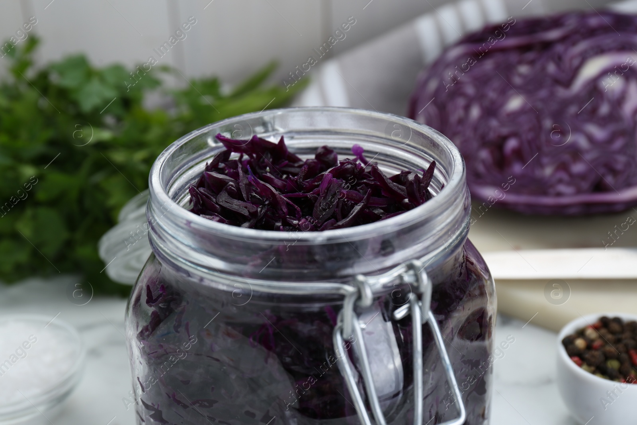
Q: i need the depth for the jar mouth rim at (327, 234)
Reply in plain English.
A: Approximately 28.5 centimeters.
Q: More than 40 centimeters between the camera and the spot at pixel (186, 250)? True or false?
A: false
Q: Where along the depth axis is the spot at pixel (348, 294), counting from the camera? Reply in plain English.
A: Approximately 28.6 centimeters.
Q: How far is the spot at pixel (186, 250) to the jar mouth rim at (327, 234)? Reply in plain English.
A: Around 4.8 centimeters.
